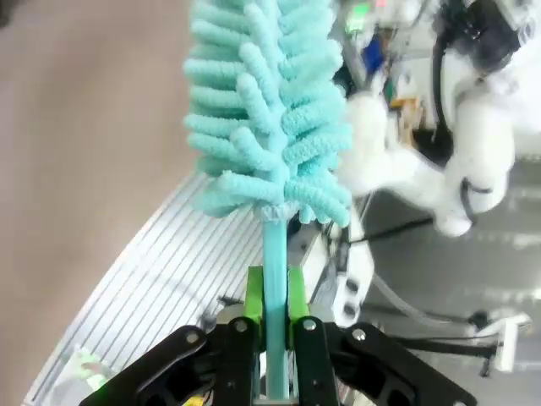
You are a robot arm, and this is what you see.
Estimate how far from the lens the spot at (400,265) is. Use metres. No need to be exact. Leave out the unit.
2.92
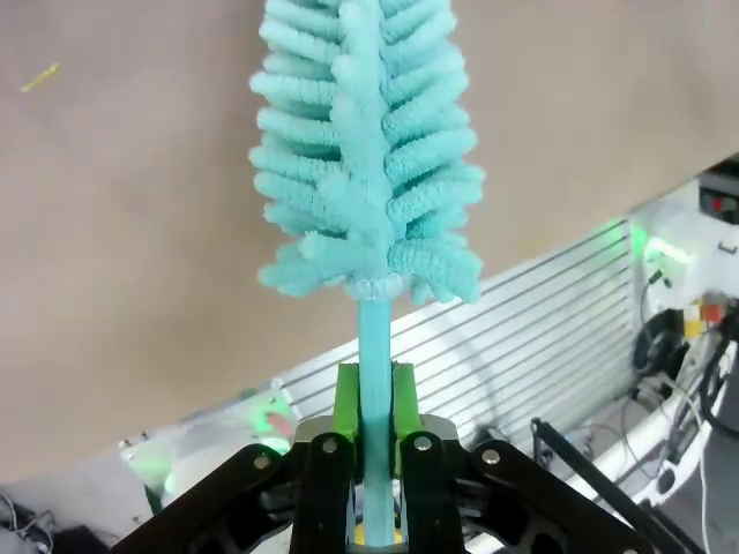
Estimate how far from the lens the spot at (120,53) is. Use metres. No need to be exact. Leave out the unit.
0.21
